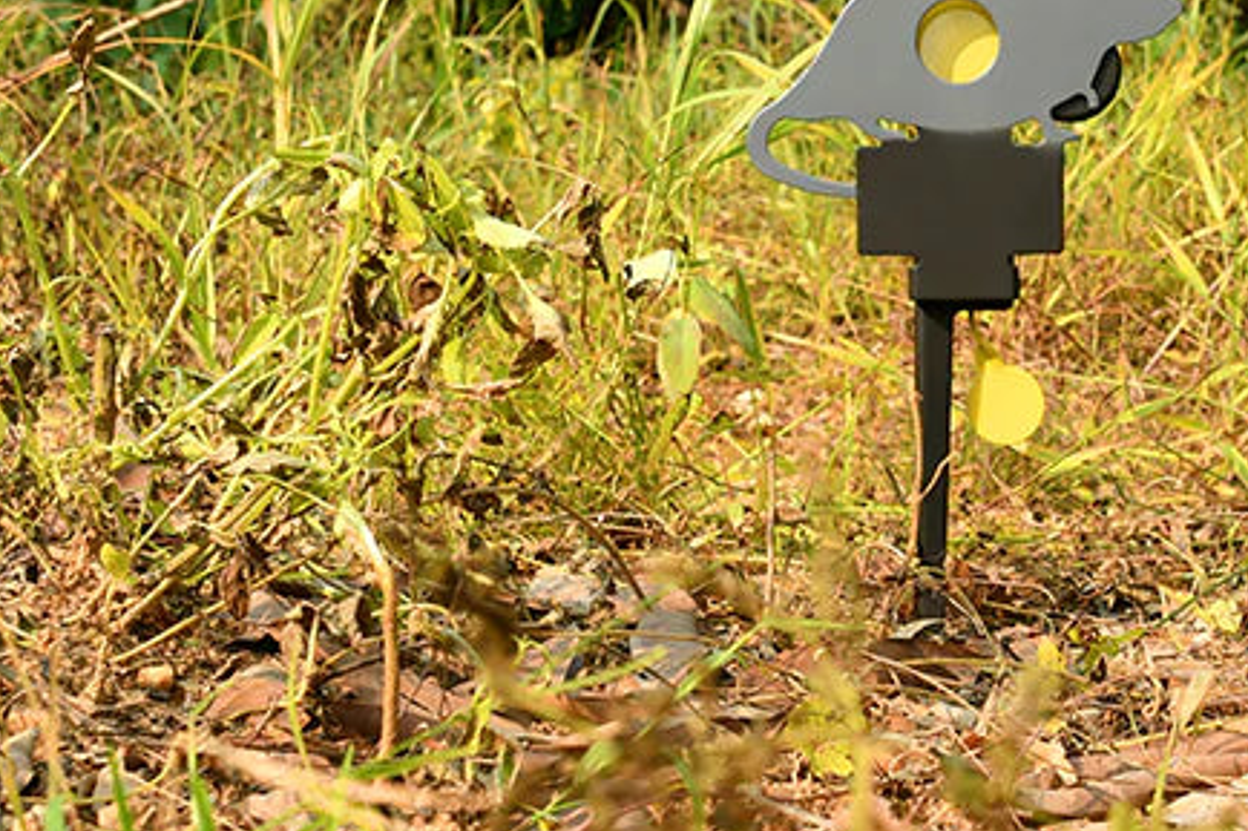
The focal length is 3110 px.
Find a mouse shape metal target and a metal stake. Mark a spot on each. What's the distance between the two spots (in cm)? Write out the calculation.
Mouse shape metal target: at (964, 142), depth: about 123.6 cm
Metal stake: at (933, 438), depth: about 127.6 cm
Gap across the image: about 11.4 cm
Depth gap = 127.6 - 123.6 = 4.0 cm
Total distance = sqrt(gap across the image^2 + depth gap^2) = sqrt(11.4^2 + 4.0^2) = 12.1 cm
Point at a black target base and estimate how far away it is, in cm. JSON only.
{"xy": [953, 265], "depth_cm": 124.6}
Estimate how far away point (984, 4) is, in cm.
122.1
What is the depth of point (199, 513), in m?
1.202
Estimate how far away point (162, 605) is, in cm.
119.2
